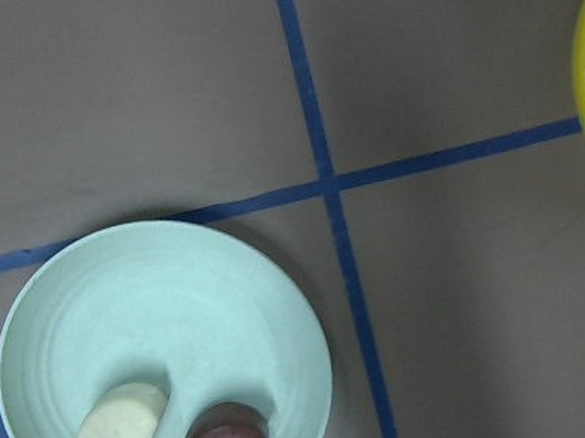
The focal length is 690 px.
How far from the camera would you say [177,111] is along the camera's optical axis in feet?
1.362

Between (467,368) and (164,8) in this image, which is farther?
(467,368)

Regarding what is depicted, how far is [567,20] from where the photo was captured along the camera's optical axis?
414 mm

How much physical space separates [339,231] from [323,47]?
110 mm

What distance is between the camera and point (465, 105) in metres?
0.418

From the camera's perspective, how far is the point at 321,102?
0.416 m

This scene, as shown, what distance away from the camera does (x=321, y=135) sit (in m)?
0.418

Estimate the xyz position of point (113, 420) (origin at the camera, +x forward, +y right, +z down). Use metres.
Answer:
(0.397, -0.104, 0.117)

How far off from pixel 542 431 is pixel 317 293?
172 mm

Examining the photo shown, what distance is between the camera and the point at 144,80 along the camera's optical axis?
413 millimetres

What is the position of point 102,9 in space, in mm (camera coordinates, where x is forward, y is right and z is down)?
(408, -110, -122)

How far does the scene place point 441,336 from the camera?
0.435 metres

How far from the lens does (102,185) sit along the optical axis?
419 mm

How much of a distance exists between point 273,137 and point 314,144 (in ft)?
0.081

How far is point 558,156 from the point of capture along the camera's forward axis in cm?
42.3

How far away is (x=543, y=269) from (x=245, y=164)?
19.6 cm

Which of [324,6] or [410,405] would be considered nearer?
[324,6]

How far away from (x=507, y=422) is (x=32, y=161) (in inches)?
13.35

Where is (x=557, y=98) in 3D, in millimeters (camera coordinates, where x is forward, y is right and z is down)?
(419, 158, -72)

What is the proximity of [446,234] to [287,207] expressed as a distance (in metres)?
0.099
